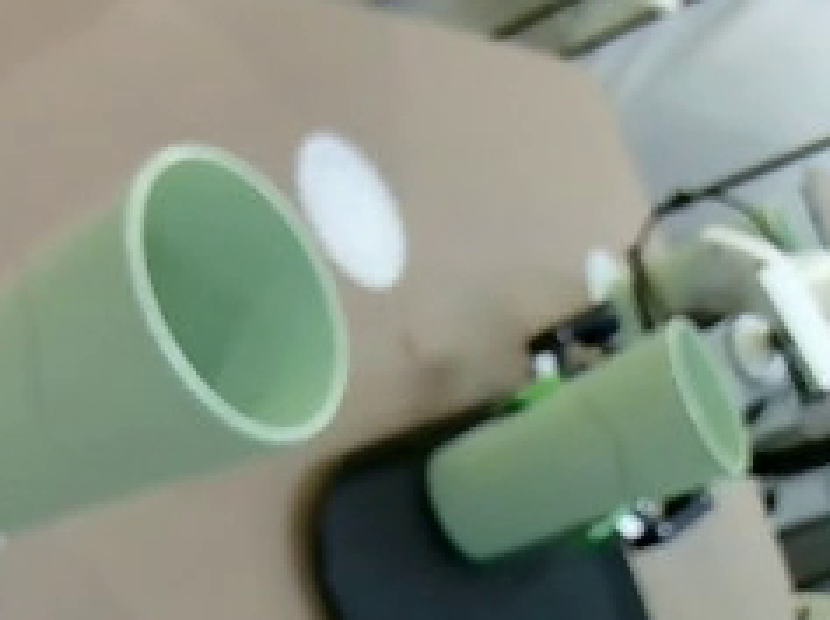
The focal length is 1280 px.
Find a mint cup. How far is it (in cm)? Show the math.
Location: (64, 432)
Endpoints: (8, 283), (168, 482)
Apparent size = √((168 − 8)² + (482 − 283)²) = 255 px
Real size ≈ 7.2 cm
Distance = focal length × real size ÷ apparent size = 1280 × 7.2 ÷ 255 = 36.1 cm
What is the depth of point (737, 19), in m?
3.038
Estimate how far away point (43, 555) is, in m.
0.464
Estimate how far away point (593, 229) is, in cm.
107.5
